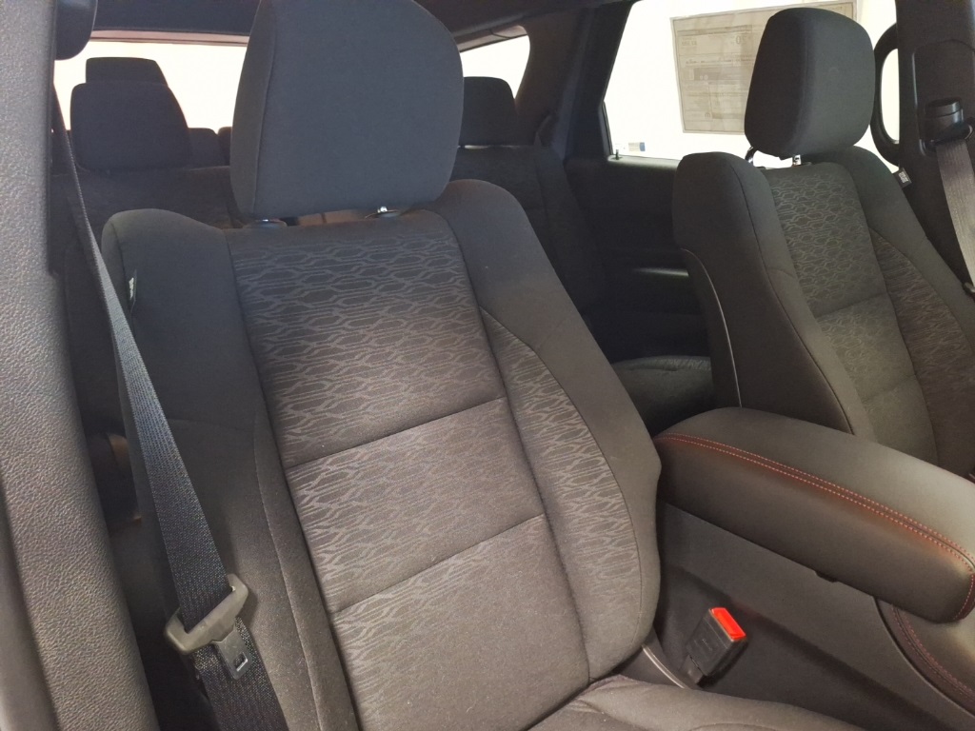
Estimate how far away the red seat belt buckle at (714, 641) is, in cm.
77.6
